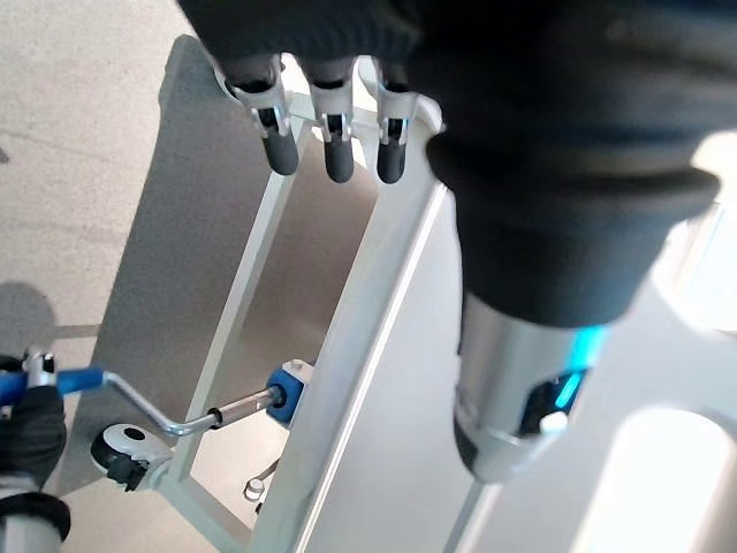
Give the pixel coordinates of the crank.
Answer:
(199, 423)

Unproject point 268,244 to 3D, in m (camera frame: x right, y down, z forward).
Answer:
(-0.174, -0.084, 0.577)

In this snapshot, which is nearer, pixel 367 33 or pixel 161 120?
pixel 367 33

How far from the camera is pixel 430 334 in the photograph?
0.27 meters

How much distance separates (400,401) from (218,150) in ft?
1.97

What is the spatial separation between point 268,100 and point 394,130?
6.0 centimetres

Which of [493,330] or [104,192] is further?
[104,192]

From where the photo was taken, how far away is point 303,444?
342mm

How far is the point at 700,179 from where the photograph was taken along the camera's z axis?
0.175 ft

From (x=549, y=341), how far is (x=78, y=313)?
0.71m

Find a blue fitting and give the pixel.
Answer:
[289,386]

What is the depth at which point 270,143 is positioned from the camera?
0.16 m

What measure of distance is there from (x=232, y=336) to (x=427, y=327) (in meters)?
0.40

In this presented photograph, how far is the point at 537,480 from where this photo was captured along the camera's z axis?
0.23 m

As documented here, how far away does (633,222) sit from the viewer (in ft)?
0.18

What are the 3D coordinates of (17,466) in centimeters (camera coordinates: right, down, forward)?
(-25.5, 11.9, 25.0)

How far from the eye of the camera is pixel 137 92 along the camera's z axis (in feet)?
1.72

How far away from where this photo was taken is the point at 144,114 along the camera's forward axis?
1.778 ft

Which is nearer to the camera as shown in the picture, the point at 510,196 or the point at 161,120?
the point at 510,196
